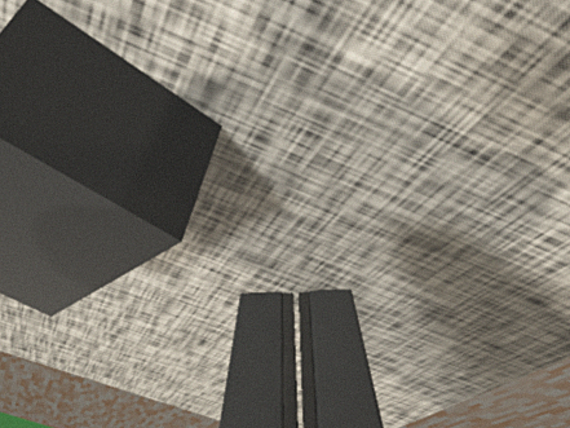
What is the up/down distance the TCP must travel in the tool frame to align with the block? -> 20 mm up.
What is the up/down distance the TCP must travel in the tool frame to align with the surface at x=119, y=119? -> 21 mm up.
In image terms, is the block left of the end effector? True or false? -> True.
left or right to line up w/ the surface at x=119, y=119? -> Left.
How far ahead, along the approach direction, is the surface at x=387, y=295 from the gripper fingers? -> 64 mm.
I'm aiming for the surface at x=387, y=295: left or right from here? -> Right.
